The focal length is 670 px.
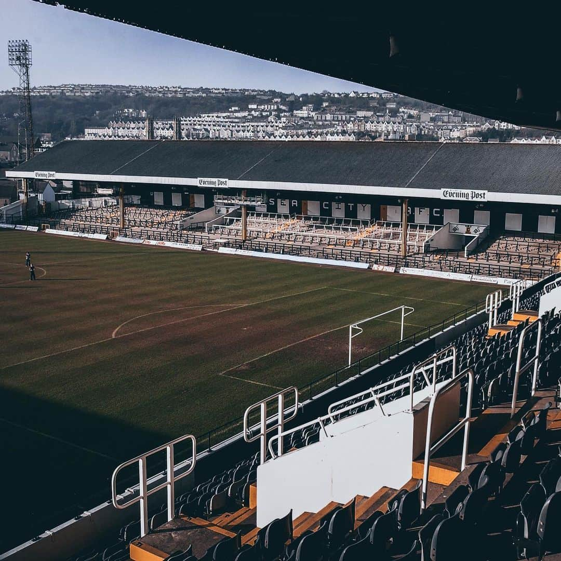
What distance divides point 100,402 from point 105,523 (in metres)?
7.09

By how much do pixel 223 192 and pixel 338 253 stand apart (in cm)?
1959

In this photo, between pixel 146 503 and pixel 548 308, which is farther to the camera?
pixel 548 308

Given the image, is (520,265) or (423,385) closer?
(423,385)

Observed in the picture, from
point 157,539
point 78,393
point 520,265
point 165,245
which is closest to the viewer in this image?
point 157,539

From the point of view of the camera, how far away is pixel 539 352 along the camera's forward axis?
44.4 feet

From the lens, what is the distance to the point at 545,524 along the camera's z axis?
6582 mm

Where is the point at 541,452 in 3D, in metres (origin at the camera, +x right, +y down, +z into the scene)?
(3.66, 2.42, 9.45)

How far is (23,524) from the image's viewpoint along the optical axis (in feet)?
41.8

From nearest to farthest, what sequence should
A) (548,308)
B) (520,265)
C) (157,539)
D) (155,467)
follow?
(157,539) → (155,467) → (548,308) → (520,265)

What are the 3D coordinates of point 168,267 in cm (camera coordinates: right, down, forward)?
(-732, -87, 4403)

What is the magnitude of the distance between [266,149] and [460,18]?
172 feet

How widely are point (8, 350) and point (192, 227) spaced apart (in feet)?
126

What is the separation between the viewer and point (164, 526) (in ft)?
31.9

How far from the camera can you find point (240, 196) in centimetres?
6150

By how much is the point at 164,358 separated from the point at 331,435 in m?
12.5

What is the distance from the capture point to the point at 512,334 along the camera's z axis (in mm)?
18719

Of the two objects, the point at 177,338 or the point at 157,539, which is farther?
the point at 177,338

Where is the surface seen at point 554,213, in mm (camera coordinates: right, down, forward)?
(19124, -4659, 47000)

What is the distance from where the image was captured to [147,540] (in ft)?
30.8

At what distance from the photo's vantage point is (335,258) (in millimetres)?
47219

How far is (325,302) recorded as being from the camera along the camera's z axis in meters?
33.2

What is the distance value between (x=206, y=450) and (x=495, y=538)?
928 centimetres
